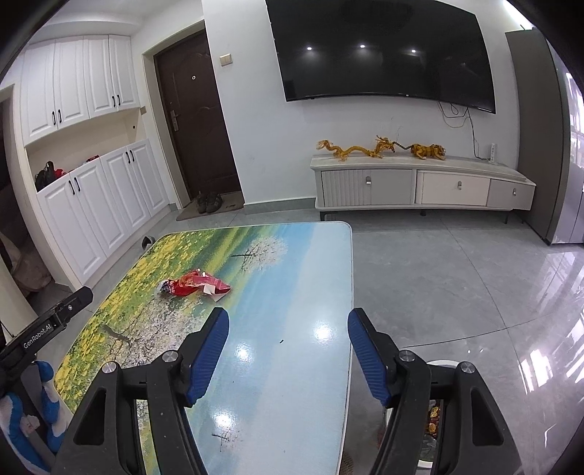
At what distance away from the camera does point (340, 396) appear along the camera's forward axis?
214mm

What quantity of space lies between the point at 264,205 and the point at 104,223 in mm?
1439

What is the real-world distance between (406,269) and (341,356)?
2.960 feet

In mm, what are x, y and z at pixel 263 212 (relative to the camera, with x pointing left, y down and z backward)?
(200, -345, -1793)

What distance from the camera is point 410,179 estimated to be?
1143mm

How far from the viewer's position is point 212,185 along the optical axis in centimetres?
239.2

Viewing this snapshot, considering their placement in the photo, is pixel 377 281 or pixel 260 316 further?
pixel 377 281

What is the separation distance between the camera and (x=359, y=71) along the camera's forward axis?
3.231 feet

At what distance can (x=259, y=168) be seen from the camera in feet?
5.196

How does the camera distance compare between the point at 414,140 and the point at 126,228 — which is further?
the point at 126,228

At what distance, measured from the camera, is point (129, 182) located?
1.718 metres

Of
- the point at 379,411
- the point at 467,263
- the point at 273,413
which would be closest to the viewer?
the point at 273,413

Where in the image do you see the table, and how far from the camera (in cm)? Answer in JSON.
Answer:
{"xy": [310, 277], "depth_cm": 38.8}

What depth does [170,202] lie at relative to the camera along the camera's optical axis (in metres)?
2.338

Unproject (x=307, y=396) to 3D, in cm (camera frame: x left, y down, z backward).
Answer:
(-2.2, 16.3, -22.1)

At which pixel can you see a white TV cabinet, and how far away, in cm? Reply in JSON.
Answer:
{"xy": [419, 186], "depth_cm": 115.9}

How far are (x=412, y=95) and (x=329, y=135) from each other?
652 millimetres

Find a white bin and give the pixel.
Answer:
[434,420]

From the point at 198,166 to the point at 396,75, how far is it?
2170 mm

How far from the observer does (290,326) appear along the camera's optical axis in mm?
311

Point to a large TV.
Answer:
(383, 50)
